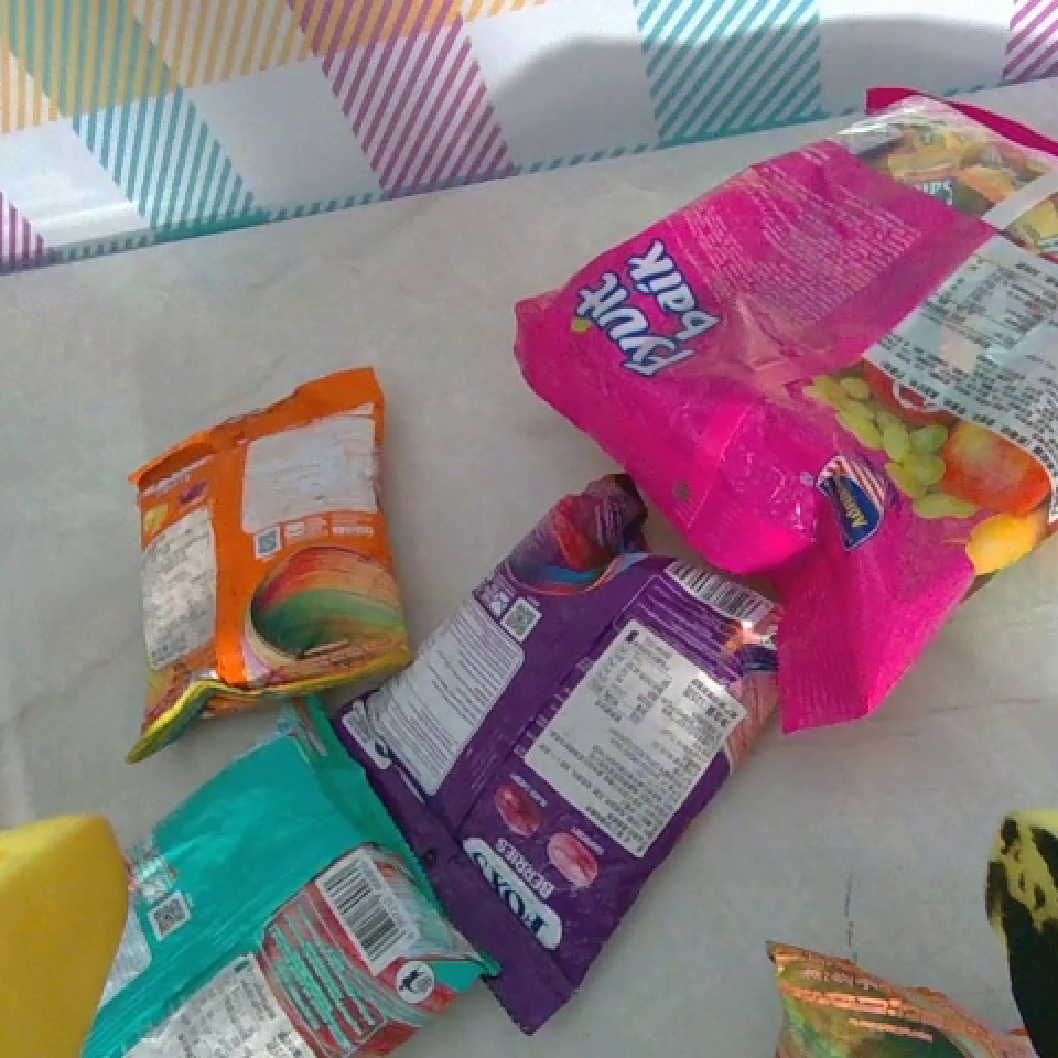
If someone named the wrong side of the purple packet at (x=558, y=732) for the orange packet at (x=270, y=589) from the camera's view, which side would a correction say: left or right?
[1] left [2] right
[1]
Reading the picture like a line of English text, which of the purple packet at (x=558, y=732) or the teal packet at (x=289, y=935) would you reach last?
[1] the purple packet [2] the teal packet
[1]
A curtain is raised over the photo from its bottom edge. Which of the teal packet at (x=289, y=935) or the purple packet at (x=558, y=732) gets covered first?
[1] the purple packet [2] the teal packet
[2]
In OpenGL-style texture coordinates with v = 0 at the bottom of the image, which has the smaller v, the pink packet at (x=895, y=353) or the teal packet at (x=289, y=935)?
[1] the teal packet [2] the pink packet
[1]
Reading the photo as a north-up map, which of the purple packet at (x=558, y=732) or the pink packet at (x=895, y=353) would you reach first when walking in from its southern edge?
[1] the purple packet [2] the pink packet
[1]
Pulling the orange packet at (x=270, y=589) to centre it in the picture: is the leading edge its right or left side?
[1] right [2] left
[1]
